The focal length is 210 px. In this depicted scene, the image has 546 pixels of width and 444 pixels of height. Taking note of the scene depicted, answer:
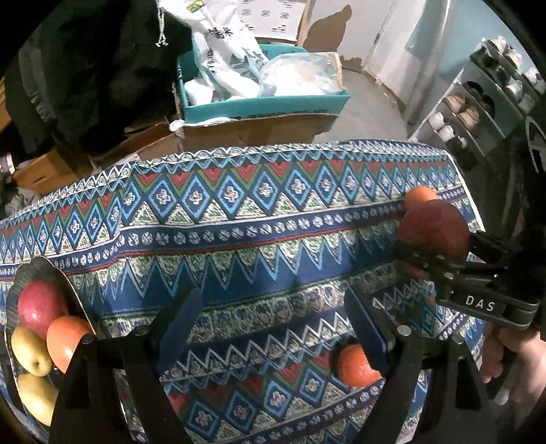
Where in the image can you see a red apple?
(41, 307)

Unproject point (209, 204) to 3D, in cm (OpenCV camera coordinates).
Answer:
(-6.2, -2.6, 19.9)

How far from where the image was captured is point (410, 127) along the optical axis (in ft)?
3.516

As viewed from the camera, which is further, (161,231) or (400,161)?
(400,161)

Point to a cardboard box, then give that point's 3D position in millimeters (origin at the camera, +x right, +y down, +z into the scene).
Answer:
[253, 132], at (-38, -198, 388)

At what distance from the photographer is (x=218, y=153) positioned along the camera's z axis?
213 mm

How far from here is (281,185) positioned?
0.224m

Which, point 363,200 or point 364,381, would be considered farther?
point 363,200

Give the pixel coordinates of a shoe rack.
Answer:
(478, 113)

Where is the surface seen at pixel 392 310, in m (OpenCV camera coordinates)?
(0.145, 0.096, 0.209)

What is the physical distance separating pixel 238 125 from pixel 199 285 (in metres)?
0.307

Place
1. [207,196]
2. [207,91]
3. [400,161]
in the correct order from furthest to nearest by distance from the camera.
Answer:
[207,91], [400,161], [207,196]

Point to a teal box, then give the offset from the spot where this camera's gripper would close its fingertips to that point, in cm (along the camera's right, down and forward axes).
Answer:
(266, 102), offset (-0.9, -26.5, 19.8)

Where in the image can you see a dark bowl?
(41, 270)

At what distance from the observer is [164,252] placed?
167 millimetres

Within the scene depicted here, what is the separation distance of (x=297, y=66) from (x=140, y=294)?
1.546 ft

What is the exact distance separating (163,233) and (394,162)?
1.082 feet

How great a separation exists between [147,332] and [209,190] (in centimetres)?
15.6

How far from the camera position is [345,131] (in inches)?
34.55

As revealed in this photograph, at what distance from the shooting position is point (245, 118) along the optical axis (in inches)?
13.60

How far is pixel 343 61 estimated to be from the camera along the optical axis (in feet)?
3.915

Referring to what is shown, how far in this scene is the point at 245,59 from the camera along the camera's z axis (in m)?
0.306
